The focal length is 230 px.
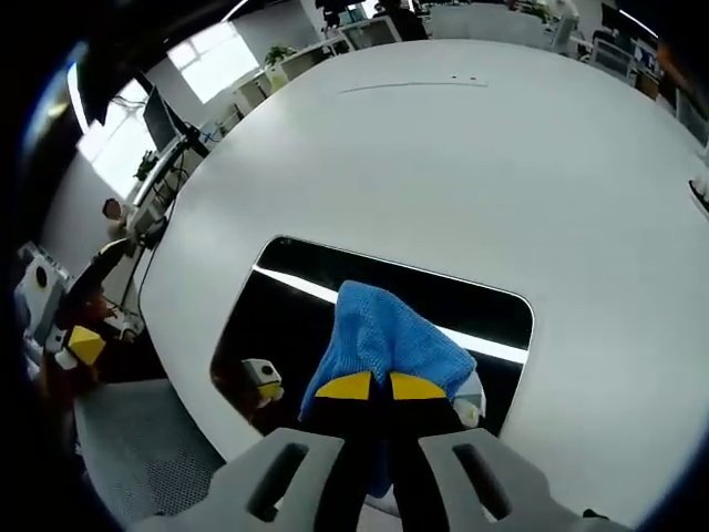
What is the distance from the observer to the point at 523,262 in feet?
0.43

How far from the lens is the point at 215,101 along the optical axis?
9.068 feet

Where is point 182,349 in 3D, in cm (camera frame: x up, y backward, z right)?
(-9.8, -20.6, -22.4)

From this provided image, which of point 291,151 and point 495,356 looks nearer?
point 495,356

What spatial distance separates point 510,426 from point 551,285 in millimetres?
92

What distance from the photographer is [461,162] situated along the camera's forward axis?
0.622ft

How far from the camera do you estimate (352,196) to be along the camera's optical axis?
0.21 metres

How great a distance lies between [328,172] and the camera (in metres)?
0.24

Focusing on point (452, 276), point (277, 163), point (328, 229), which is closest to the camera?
point (452, 276)

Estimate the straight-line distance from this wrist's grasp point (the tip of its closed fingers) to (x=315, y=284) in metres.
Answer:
0.08

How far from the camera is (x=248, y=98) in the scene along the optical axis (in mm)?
3014

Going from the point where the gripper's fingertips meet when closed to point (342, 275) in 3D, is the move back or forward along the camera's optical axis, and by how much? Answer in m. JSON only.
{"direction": "forward", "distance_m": 0.042}

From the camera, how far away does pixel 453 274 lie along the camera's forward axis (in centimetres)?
14.6

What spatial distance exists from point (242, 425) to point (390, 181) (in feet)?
0.84

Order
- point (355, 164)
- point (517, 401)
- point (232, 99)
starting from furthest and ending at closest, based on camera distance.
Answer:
1. point (232, 99)
2. point (355, 164)
3. point (517, 401)

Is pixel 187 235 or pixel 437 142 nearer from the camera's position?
pixel 437 142

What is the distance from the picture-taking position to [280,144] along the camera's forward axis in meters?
0.34

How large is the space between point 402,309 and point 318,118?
37.8 cm

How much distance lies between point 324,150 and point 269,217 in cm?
11.6

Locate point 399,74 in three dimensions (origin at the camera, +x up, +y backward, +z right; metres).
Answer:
(0.407, -0.357, 0.069)

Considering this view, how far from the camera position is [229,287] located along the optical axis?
0.21 meters

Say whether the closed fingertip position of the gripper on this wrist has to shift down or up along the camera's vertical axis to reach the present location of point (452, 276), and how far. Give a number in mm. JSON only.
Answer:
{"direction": "up", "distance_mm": 51}

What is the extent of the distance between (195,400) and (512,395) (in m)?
0.28

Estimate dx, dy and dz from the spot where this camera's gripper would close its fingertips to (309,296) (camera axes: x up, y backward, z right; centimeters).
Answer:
(3.5, -4.4, -5.4)

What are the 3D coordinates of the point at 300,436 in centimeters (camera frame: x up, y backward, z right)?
(-5.0, -5.5, -2.0)

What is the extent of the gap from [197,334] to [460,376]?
26.0cm

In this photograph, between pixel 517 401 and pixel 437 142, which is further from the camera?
pixel 437 142
